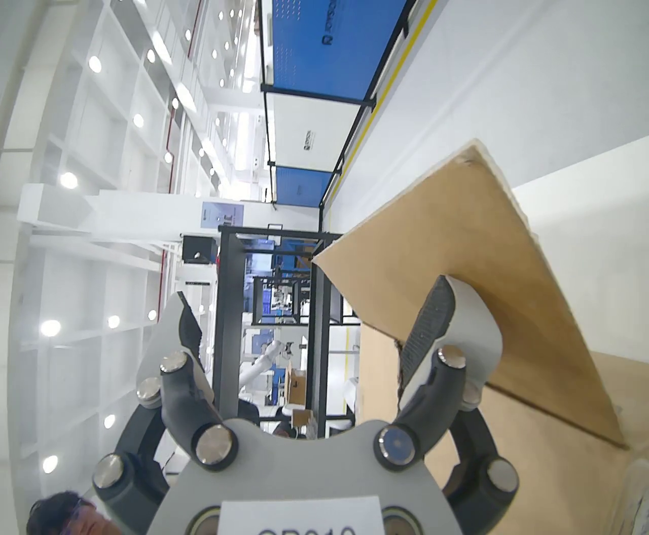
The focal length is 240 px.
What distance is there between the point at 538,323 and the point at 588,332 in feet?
0.71

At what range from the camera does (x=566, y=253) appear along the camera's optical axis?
0.784 feet

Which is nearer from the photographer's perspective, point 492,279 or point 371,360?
point 492,279

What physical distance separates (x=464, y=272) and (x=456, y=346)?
0.100 feet

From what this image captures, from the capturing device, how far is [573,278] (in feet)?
0.76

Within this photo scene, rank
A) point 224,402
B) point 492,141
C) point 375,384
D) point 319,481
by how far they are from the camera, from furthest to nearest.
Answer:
point 492,141, point 224,402, point 375,384, point 319,481

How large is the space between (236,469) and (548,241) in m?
0.34

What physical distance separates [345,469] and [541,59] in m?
1.40

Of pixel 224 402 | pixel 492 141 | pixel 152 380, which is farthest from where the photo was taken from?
pixel 492 141

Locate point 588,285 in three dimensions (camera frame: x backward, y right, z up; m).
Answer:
(-0.217, 0.254, -0.018)

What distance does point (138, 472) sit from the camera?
6.0cm

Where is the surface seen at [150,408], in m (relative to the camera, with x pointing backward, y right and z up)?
(-0.073, -0.052, -0.044)

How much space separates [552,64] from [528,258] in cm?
127.7

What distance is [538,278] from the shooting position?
0.07 m

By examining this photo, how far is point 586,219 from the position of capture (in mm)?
220

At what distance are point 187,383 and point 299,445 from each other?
38 millimetres

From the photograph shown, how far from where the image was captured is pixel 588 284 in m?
0.22

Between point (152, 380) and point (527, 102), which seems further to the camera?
point (527, 102)

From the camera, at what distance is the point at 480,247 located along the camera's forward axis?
0.08 metres

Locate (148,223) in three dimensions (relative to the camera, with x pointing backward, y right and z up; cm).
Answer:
(-336.2, -240.2, 58.6)

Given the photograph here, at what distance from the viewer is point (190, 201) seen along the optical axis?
341.5 centimetres

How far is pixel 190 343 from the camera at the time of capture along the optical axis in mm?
93
